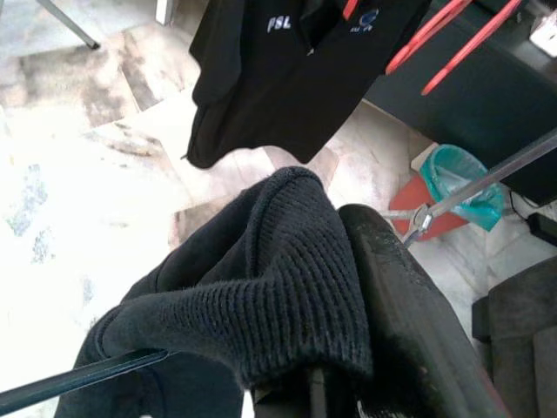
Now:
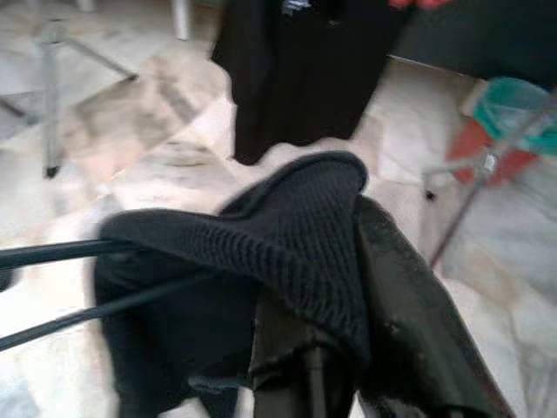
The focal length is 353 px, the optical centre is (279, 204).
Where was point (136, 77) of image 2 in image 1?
[99, 46]
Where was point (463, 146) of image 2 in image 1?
[406, 199]
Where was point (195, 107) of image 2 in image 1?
[157, 95]
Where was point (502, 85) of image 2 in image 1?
[449, 151]
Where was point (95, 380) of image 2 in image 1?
out of view
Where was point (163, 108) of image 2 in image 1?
[121, 87]
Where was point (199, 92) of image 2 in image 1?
[166, 81]
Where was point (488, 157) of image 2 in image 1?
[425, 214]
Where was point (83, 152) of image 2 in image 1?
[16, 111]
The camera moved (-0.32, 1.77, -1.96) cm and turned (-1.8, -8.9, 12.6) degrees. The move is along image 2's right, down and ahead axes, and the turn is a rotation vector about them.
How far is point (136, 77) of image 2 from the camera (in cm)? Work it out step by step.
In image 1: (99, 46)
Lens distortion: small
With the camera's turn undone = (99, 46) rotated by (1.8, 8.9, -12.6) degrees = (133, 79)
Parallax in x = 133 - 136 = -3 px, too small to triangulate
Depth ~ 117.1 cm
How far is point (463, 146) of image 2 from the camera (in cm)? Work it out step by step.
In image 1: (406, 199)
Lens distortion: small
With the camera's turn undone = (406, 199) rotated by (1.8, 8.9, -12.6) degrees = (466, 151)
Parallax in y = 151 - 146 = 5 px, too small to triangulate
Depth ~ 106.6 cm
